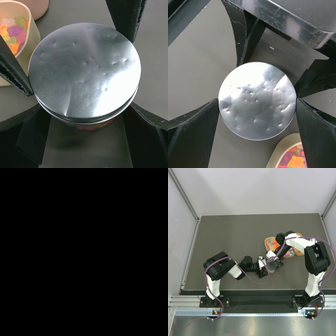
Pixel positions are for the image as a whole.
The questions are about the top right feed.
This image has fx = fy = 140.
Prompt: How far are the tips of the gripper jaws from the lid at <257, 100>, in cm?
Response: 1.1 centimeters

